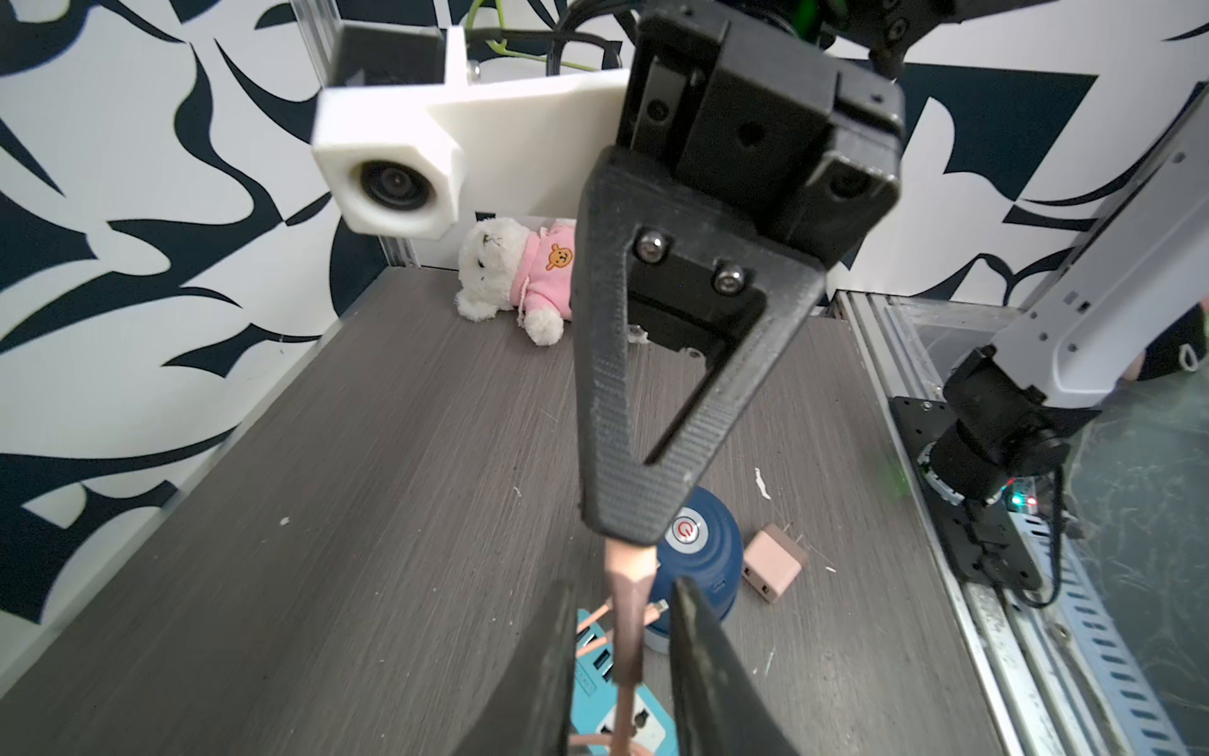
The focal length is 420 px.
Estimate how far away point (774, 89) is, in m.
0.09
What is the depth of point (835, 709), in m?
0.31
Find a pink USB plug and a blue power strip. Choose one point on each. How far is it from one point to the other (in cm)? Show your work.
Pink USB plug: at (774, 557), depth ~ 35.9 cm
Blue power strip: at (594, 704), depth ~ 27.8 cm
Offset across the image ~ 15.9 cm
Depth offset = 35.9 - 27.8 = 8.1 cm
Total distance = sqrt(offset across the image**2 + depth offset**2) = sqrt(15.9**2 + 8.1**2) = 17.8 cm
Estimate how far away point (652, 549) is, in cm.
8.7
